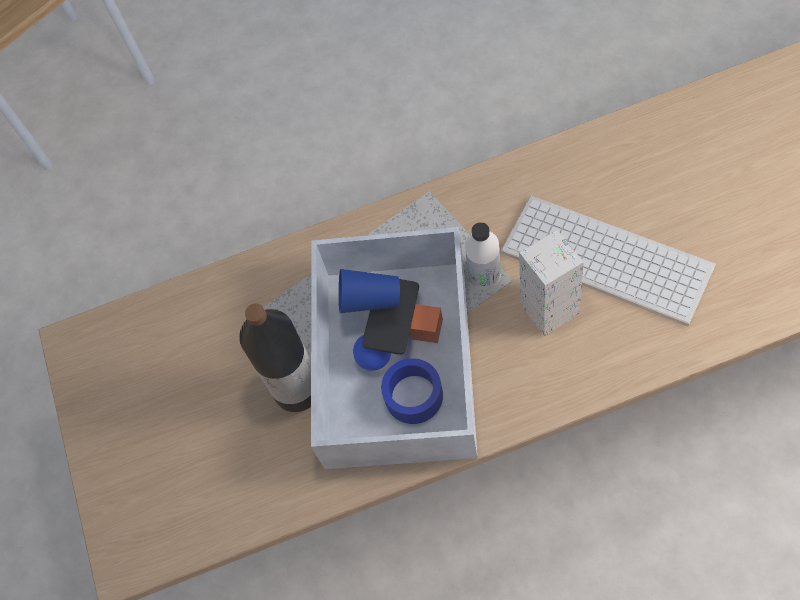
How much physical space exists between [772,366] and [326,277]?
1125 mm

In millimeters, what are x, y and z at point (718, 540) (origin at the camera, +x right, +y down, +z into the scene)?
(685, 517, 2238)

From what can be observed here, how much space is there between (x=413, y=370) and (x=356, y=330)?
14.3cm

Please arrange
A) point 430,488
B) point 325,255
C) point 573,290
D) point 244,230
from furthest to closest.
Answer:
1. point 244,230
2. point 430,488
3. point 325,255
4. point 573,290

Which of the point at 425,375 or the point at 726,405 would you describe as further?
the point at 726,405

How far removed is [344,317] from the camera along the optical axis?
1888mm

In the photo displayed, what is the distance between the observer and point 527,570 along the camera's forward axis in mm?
2258

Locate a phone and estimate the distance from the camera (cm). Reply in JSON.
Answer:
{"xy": [392, 322], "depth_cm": 179.4}

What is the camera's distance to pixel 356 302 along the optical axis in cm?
176.1

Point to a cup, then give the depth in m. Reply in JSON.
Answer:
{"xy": [367, 291], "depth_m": 1.760}

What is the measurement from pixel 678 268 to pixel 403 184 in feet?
3.454

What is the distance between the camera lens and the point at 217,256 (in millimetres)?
2710

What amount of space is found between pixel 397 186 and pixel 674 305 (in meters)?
1.094

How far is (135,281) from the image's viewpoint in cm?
270.6

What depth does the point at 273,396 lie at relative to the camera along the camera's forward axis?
1.783 metres

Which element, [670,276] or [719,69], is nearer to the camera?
[670,276]

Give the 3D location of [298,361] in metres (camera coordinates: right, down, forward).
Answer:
(-0.164, 0.099, 1.677)

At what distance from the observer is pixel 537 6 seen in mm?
2955

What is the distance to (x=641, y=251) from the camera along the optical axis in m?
1.863
